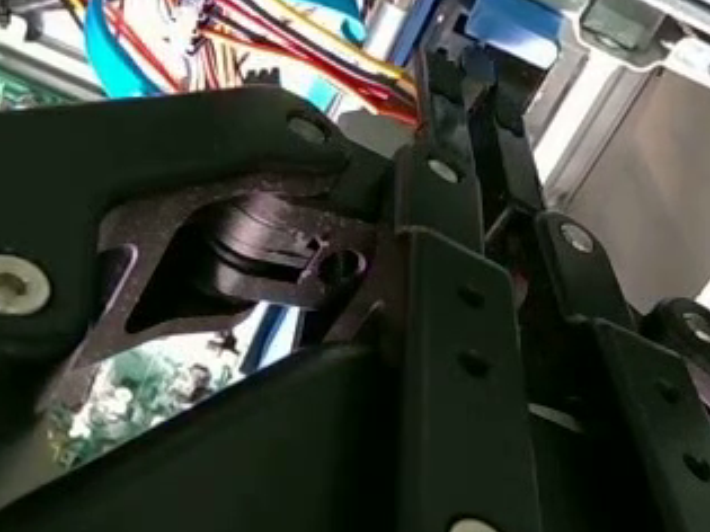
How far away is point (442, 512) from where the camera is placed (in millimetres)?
70

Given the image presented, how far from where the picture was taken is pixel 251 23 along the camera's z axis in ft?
0.555

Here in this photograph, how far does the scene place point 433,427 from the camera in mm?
77

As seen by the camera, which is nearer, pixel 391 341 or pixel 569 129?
pixel 391 341

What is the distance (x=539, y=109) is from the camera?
326mm

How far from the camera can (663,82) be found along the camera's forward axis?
11.62 inches

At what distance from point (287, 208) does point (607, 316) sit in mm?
43

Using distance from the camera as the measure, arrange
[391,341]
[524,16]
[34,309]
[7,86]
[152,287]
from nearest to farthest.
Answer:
[34,309] < [391,341] < [152,287] < [524,16] < [7,86]

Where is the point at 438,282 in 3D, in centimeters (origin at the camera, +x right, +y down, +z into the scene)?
(0.9, 0.2, 9.5)

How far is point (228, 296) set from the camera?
0.116 meters

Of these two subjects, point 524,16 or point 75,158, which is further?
point 524,16

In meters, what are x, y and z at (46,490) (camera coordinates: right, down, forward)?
(-0.022, 0.016, 0.067)

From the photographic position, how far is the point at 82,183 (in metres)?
0.085

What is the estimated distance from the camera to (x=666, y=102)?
0.934 ft

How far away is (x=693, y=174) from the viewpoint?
0.242 meters

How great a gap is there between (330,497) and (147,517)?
15 millimetres

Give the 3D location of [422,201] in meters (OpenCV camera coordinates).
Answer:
(0.009, -0.008, 0.112)

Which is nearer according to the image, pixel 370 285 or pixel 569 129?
pixel 370 285

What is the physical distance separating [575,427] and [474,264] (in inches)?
0.82

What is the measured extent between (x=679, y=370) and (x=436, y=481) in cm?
4.4

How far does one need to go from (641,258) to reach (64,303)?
21.4cm

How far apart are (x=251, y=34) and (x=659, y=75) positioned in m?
0.184

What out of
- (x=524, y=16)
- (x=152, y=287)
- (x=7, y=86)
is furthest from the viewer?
(x=7, y=86)
